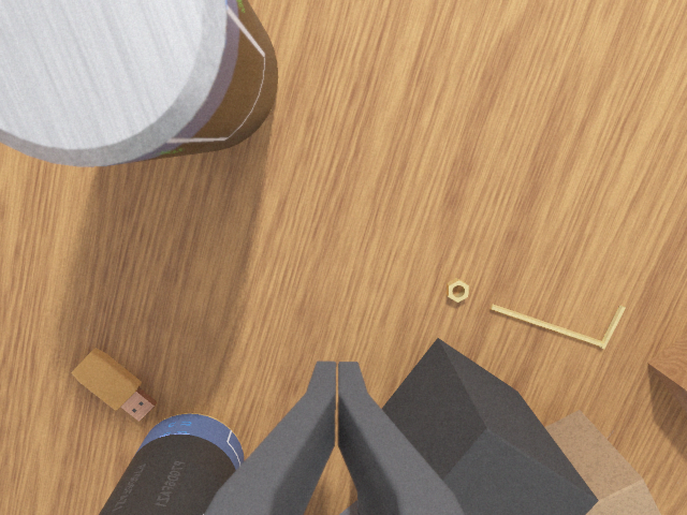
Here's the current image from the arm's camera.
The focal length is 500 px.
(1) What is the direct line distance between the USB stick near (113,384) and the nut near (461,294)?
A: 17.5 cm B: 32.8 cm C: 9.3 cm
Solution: A: 17.5 cm
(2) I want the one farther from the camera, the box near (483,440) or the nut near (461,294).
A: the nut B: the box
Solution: A: the nut
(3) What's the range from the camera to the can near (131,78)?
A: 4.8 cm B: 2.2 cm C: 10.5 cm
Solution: C: 10.5 cm
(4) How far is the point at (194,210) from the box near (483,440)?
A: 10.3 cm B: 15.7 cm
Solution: B: 15.7 cm
